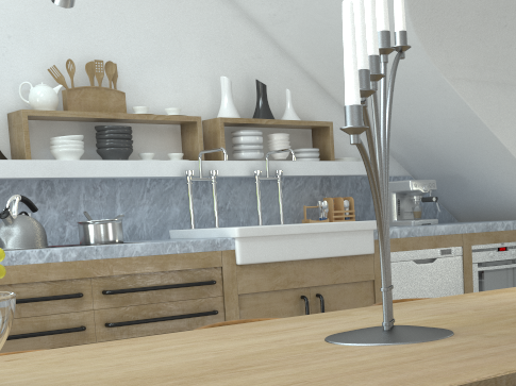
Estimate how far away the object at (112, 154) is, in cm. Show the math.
Endpoints: (96, 150), (132, 150)
True size ≈ 21.1 cm
Size in the image = 132 − 96 = 36 px
Focal length ≈ 940 px
Depth = focal length × true size ÷ size in the image = 940 × 21.1 ÷ 36 = 550.9 cm
